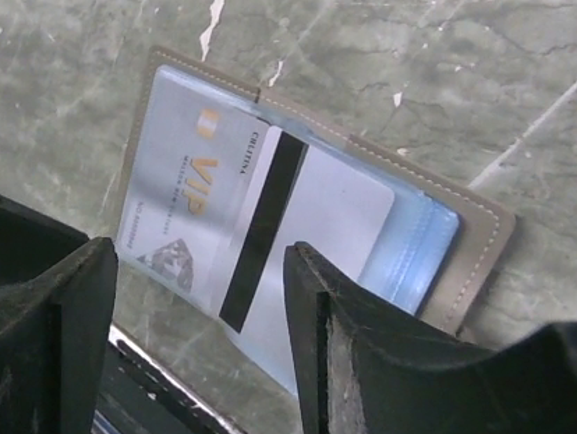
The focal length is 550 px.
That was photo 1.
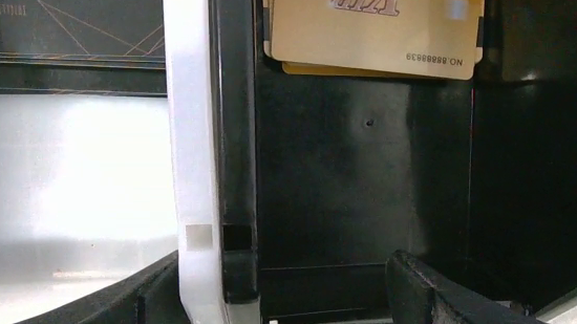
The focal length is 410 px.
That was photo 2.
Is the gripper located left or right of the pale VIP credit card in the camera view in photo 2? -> Left
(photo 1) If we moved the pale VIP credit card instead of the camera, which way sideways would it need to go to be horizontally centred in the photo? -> Right
